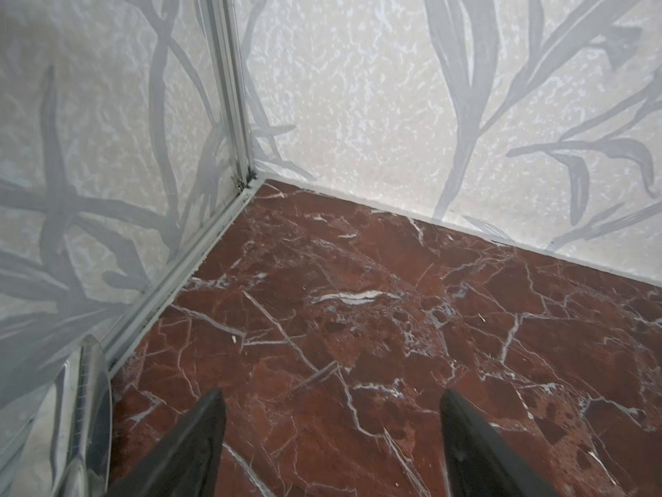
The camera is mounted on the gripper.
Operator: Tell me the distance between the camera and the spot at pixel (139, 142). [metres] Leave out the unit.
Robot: 0.355
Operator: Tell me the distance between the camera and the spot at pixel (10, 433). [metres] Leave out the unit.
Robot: 0.295
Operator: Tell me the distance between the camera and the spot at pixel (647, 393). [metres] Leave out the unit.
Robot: 0.329
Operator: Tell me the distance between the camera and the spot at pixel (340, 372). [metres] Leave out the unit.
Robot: 0.318
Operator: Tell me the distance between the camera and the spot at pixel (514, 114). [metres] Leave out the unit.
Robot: 0.384
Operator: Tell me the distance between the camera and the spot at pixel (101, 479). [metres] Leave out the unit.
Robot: 0.235
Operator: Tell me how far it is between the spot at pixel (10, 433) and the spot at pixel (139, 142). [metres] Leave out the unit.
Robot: 0.323
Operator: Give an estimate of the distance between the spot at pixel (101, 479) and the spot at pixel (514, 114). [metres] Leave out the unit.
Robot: 0.589
